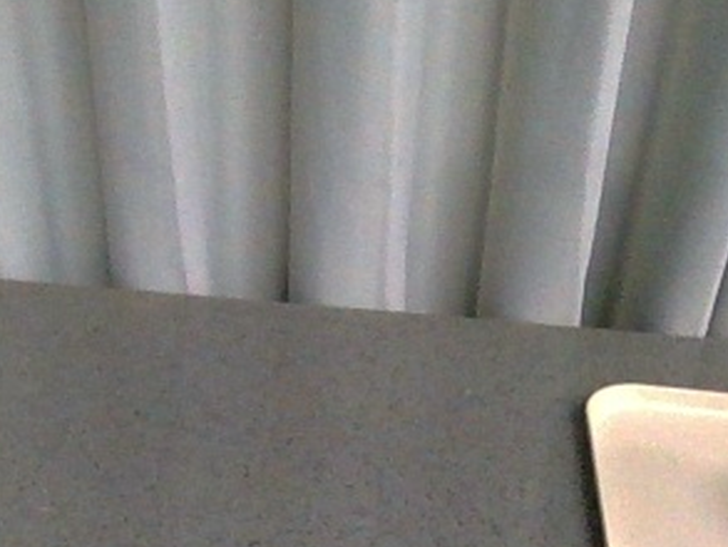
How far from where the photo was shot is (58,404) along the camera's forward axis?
22.33 inches

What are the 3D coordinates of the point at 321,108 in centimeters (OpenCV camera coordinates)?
(-2.7, -10.0, 62.8)

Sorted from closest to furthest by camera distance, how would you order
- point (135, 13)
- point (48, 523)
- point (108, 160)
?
point (48, 523) → point (135, 13) → point (108, 160)

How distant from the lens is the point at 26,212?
0.697 metres

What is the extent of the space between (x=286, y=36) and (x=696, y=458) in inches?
13.61

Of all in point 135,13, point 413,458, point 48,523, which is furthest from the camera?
point 135,13

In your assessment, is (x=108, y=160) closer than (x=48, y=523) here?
No

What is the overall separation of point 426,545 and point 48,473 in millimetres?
199

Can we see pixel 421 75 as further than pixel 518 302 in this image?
No

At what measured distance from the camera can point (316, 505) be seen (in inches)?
19.31

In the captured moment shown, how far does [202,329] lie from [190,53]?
0.179 metres

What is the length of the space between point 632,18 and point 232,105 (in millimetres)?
246

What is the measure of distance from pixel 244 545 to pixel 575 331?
1.059ft

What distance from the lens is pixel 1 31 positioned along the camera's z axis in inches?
24.94

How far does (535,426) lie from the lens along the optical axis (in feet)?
1.888

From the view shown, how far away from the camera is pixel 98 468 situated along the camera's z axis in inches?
19.98

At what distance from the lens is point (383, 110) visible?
0.625 m

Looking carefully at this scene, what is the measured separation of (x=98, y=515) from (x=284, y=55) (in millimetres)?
313

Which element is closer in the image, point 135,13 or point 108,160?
point 135,13

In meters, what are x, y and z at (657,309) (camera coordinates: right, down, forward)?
(0.194, 0.026, 0.686)

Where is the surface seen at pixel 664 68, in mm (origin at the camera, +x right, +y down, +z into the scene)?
(180, -122, 639)

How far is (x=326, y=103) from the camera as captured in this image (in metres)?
0.625

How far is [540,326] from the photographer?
69.7 centimetres
